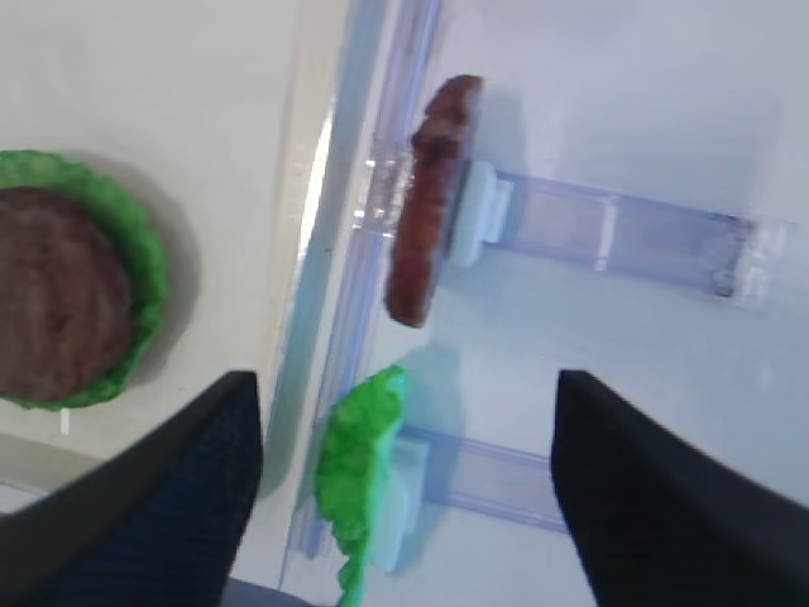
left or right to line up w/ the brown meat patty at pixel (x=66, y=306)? Left.
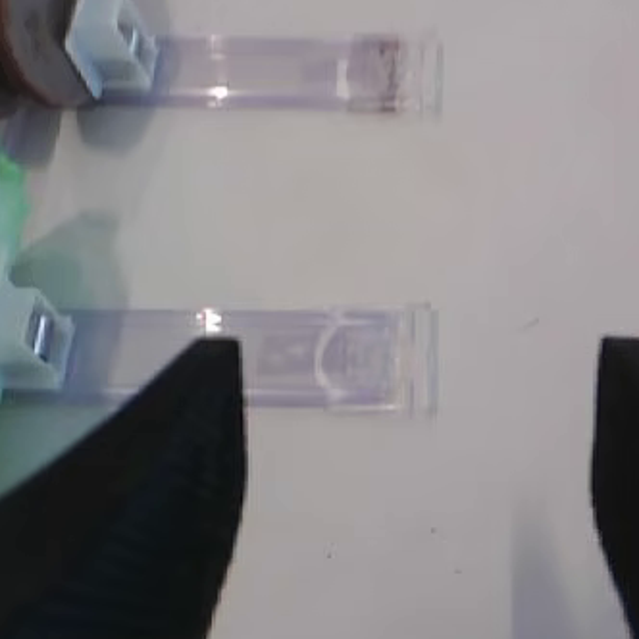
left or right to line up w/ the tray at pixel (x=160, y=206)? Left.
